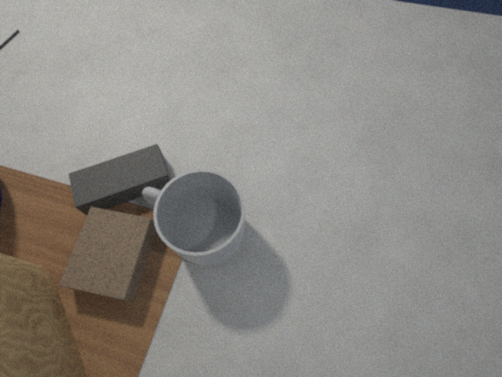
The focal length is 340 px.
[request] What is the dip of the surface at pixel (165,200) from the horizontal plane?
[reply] ~89 deg
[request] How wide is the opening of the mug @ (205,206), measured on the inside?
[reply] ~7.9 centimeters
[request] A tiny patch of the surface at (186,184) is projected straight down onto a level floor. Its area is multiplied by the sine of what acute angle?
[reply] ~1 deg
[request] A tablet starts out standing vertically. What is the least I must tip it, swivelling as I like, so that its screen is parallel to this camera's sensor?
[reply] ~67 deg
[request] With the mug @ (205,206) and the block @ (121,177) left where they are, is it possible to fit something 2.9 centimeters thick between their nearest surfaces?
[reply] no
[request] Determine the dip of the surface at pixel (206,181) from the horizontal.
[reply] ~88 deg
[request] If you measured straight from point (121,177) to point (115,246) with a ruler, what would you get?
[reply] ~7.8 centimeters
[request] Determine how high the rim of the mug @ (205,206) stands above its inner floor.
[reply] ~6.5 centimeters
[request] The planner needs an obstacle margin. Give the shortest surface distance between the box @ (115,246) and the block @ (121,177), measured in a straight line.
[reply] ~0.5 centimeters
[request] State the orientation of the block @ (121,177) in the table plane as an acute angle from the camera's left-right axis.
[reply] ~22 deg
